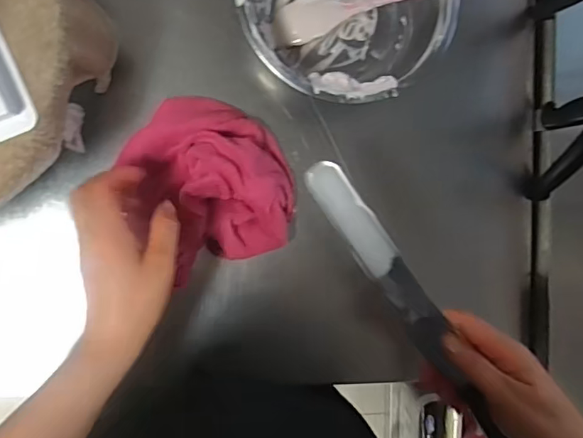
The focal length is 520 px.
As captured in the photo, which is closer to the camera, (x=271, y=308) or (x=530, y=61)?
(x=271, y=308)

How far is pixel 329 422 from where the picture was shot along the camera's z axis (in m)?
0.452

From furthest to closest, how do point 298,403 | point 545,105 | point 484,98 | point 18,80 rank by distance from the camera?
point 484,98, point 545,105, point 298,403, point 18,80

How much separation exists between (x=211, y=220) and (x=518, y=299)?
0.327 metres

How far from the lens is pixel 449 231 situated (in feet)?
1.918

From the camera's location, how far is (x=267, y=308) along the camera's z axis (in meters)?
0.454

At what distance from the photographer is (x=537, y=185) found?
50.8 cm

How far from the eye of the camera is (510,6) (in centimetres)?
52.6

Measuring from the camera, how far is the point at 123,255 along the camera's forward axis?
364 mm

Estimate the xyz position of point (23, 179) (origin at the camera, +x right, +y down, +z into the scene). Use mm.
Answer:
(-173, -26, 333)

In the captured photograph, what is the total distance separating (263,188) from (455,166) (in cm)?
24.8

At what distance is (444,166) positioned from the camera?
586 mm

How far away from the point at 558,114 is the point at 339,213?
0.251 m

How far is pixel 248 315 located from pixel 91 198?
167 millimetres

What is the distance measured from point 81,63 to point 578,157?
0.407 m

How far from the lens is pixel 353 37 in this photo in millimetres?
481

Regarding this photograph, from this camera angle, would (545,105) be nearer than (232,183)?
No

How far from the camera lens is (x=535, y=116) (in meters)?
0.515

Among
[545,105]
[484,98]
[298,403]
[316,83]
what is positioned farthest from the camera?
[484,98]

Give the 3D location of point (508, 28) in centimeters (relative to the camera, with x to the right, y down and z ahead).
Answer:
(22.7, -20.0, 53.2)

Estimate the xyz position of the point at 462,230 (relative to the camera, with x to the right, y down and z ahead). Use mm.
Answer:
(189, 12, 576)

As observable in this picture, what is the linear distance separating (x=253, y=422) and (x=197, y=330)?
8.9 cm

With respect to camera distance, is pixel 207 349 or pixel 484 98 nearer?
pixel 207 349
